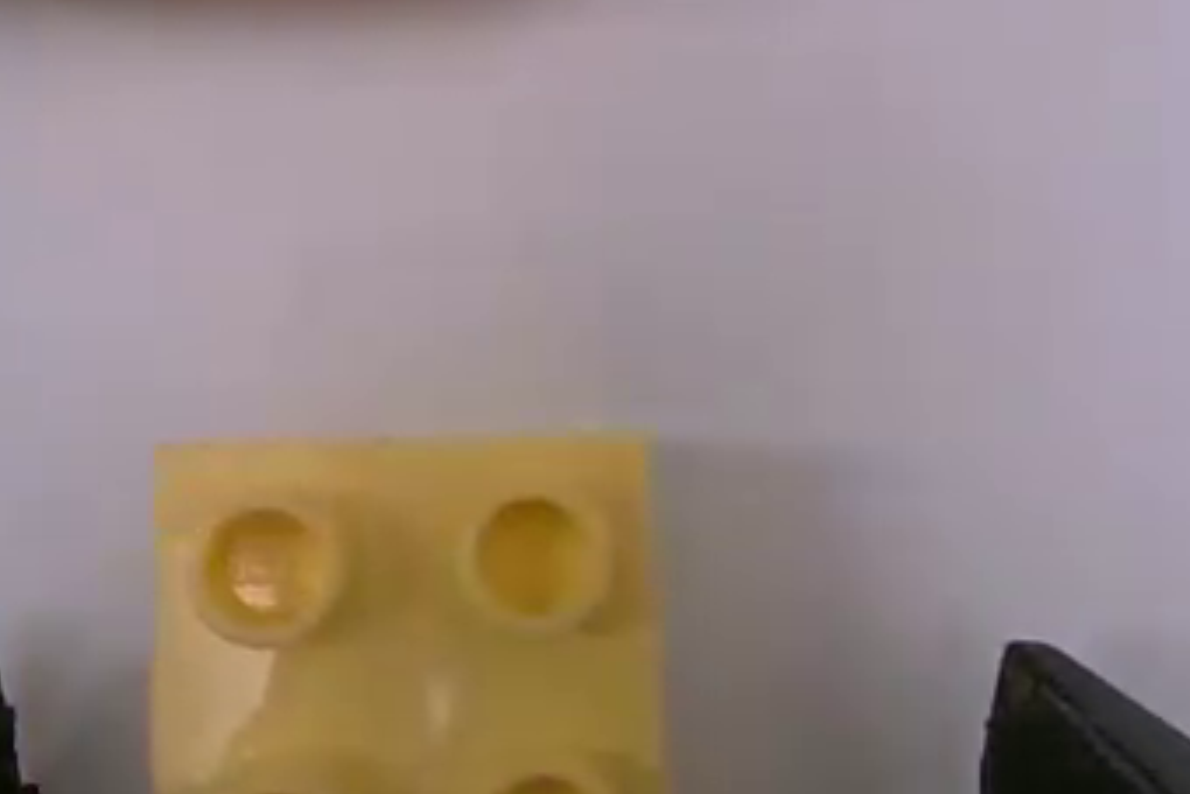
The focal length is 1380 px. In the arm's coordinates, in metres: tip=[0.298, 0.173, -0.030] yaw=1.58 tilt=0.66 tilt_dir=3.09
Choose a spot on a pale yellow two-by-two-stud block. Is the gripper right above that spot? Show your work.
Pale yellow two-by-two-stud block: at (411, 757)
Where the gripper would land: (504, 732)
Gap right in the image: about -0.006 m
Gap up in the image: about 0.000 m
Image right, in the arm's axes = (cos(yaw), sin(yaw)) = (cos(1.58), sin(1.58)) = (-0.009, 1.000)
Image up, in the arm's axes = (-sin(yaw), cos(yaw)) = (-1.000, -0.009)
Move = gap right * image right + gap up * image up = -0.006 * (-0.009, 1.000) + 0.000 * (-1.000, -0.009) = (0.000, -0.006) m
New position = tip + move = (0.298, 0.173) + (0.000, -0.006) = (0.298, 0.167) m
Length of the move = sqrt(0.000^2 + (-0.006)^2) = 0.006 m
Lined up (within 0.02 m)? 0.006 < 0.02, so yes
